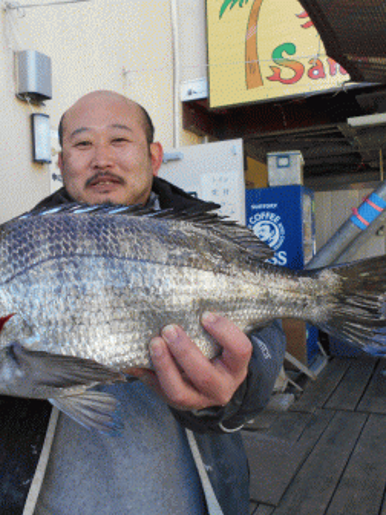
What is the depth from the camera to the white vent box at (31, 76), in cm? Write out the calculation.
Edges: (34, 50), (34, 103)
True size across the view ≈ 39.8 cm
Apparent size = 103 - 50 = 53 px
Focal length ≈ 480 px
Depth = focal length * true size / apparent size = 480 * 39.8 / 53 = 360.5 cm
